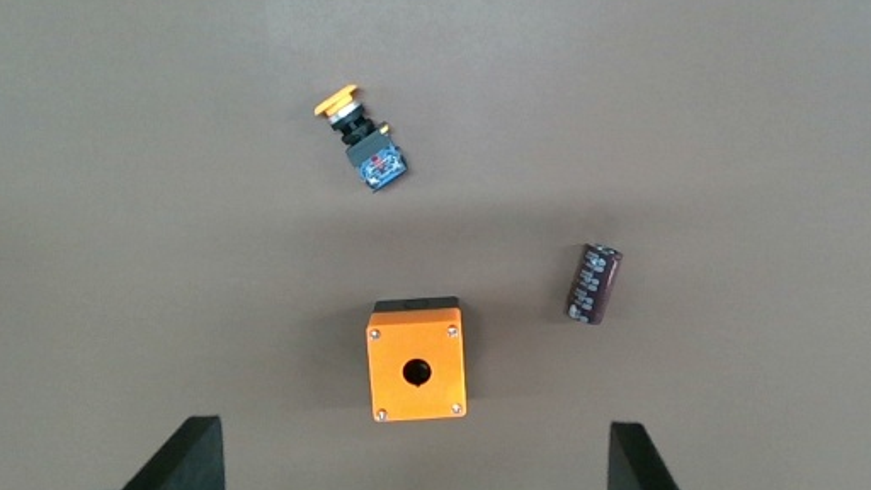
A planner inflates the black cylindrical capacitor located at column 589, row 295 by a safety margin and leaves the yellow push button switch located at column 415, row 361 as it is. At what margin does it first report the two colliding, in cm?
9.0

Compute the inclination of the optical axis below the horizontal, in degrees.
77

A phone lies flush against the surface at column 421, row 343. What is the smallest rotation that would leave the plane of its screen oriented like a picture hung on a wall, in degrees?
87

